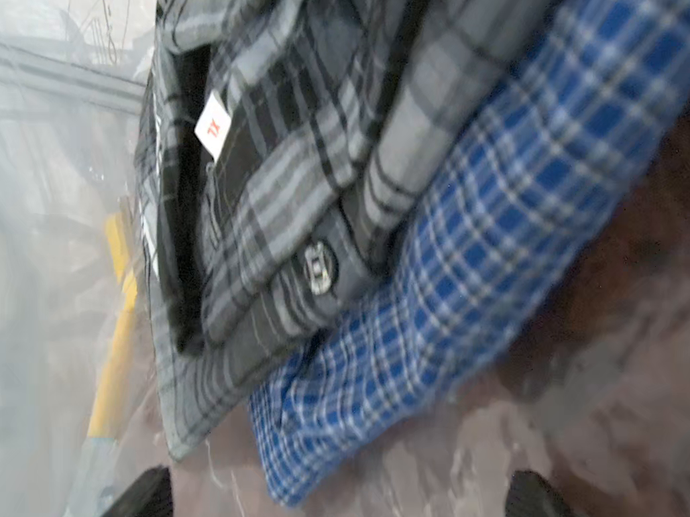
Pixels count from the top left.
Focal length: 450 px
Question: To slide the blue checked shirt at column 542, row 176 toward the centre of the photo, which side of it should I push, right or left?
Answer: right

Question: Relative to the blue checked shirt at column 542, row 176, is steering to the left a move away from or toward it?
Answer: away from

